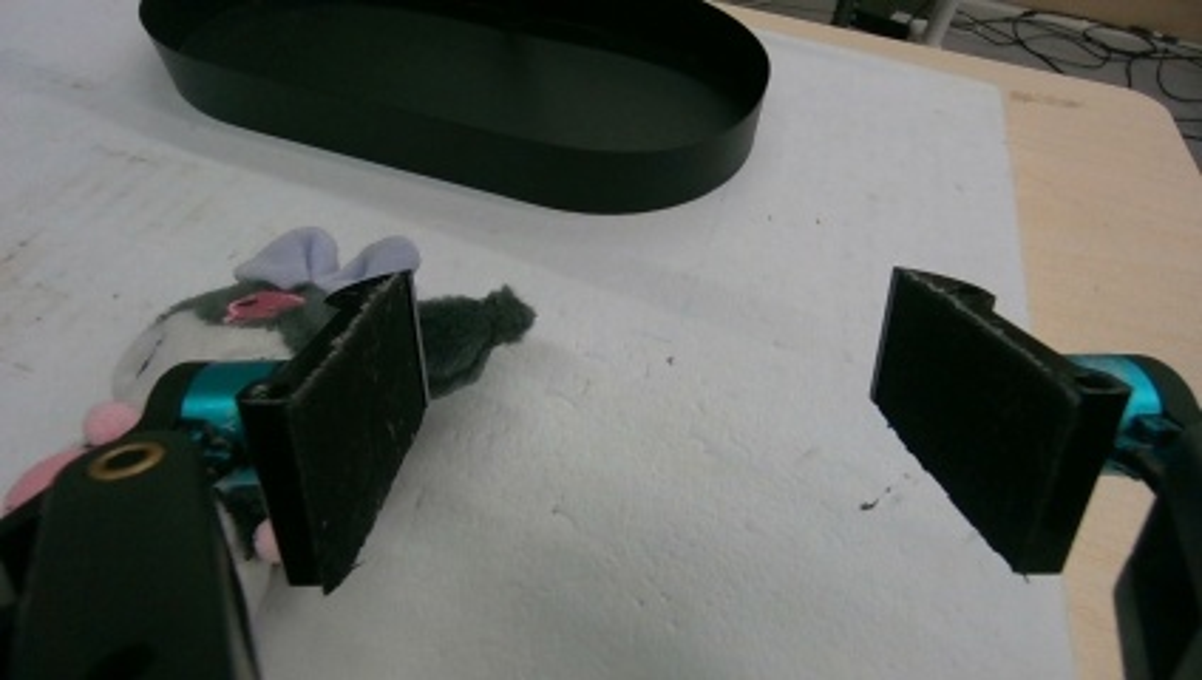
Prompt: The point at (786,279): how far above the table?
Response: 0.0 cm

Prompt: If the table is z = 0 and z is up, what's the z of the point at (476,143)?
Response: 2.3 cm

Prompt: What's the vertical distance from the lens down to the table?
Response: 16.2 cm

